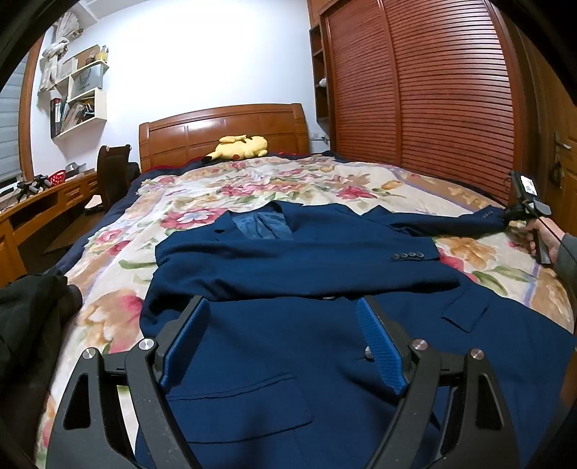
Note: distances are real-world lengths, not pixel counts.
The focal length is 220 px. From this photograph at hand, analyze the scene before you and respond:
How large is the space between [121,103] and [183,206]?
58.39 inches

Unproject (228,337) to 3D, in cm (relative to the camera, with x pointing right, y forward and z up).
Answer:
(-5.4, 20.0, -9.4)

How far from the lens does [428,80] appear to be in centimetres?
62.4

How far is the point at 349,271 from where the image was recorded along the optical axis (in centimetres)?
28.2

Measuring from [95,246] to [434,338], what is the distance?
75.3 centimetres

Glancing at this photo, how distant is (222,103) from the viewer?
1492 mm

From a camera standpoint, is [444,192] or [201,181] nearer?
[444,192]

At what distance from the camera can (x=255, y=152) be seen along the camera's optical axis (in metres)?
1.455

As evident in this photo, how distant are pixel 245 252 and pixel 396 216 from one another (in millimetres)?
303

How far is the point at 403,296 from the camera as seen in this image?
0.225 metres

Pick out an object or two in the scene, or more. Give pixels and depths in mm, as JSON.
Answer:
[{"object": "floral blanket", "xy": [224, 188], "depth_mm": 900}, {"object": "navy suit jacket", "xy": [289, 343], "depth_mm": 187}, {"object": "yellow Pikachu plush", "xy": [240, 146], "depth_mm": 1436}, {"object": "wooden headboard", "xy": [224, 126], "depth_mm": 1508}, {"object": "louvred wardrobe doors", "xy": [422, 83], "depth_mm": 665}]

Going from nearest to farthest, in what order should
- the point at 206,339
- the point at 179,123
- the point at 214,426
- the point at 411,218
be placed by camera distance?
1. the point at 214,426
2. the point at 206,339
3. the point at 411,218
4. the point at 179,123

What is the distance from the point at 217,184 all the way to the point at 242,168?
0.371m

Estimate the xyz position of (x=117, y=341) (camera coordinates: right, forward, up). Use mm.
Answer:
(-203, 196, -121)

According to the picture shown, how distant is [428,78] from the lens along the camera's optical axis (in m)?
0.619

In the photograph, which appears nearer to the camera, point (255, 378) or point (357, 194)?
point (255, 378)

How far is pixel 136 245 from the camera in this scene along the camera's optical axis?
43.6 cm

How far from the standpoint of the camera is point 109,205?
2.899 feet
